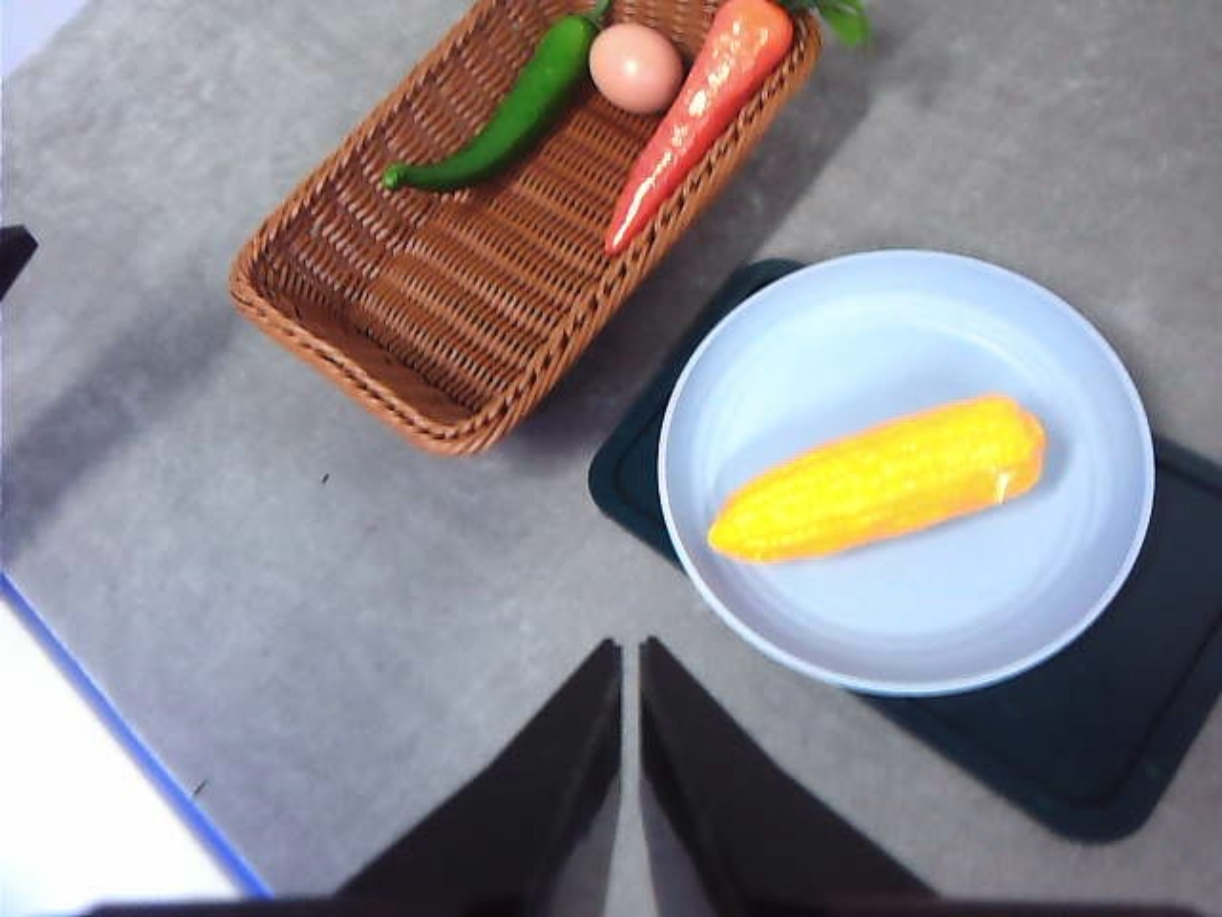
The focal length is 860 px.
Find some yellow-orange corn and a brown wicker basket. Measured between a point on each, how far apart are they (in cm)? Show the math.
Yellow-orange corn: pixel (879, 480), depth ~ 34.1 cm
Brown wicker basket: pixel (413, 287), depth ~ 48.0 cm
Offset across the image ~ 24.2 cm
Depth offset = 48.0 - 34.1 = 13.9 cm
Total distance = sqrt(offset across the image**2 + depth offset**2) = sqrt(24.2**2 + 13.9**2) = 27.9 cm
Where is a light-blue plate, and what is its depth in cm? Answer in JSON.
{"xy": [841, 335], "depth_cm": 41.3}
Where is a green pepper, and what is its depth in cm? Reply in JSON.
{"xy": [527, 115], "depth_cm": 48.4}
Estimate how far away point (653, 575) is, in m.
0.40
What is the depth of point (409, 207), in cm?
49.1
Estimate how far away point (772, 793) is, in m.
0.08
